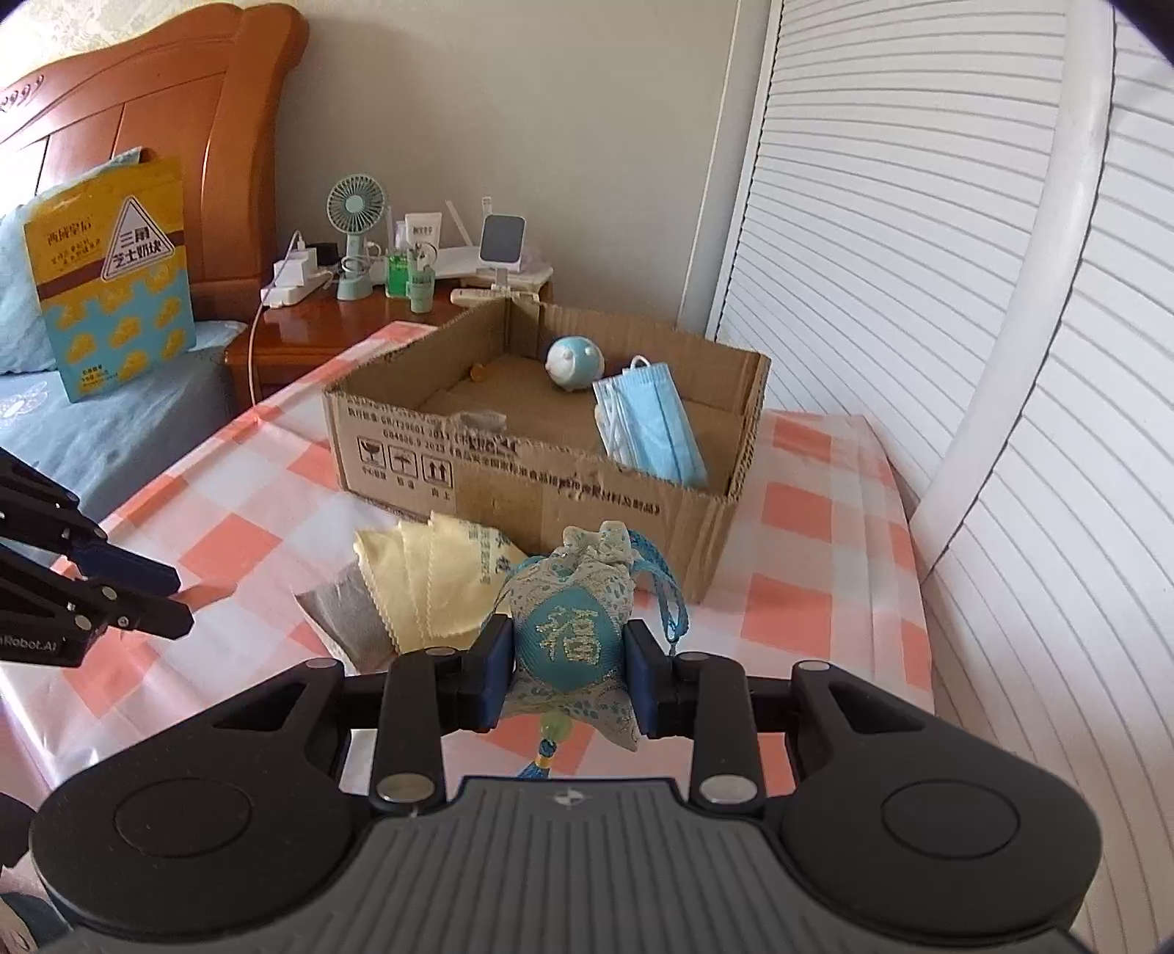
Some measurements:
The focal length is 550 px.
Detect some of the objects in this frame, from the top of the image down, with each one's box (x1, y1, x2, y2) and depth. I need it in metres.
1. green mini fan: [327, 174, 386, 300]; 0.724 m
2. white tube: [404, 212, 442, 250]; 0.691 m
3. green bottle: [385, 220, 409, 299]; 0.784 m
4. white power strip: [260, 268, 332, 308]; 0.751 m
5. wooden nightstand: [224, 282, 463, 411]; 0.663 m
6. cardboard box: [324, 299, 769, 601]; 0.348 m
7. light blue ball: [545, 336, 605, 391]; 0.437 m
8. blue face mask: [594, 356, 707, 487]; 0.336 m
9. yellow cloth: [354, 514, 525, 653]; 0.272 m
10. gray cloth: [295, 561, 395, 674]; 0.258 m

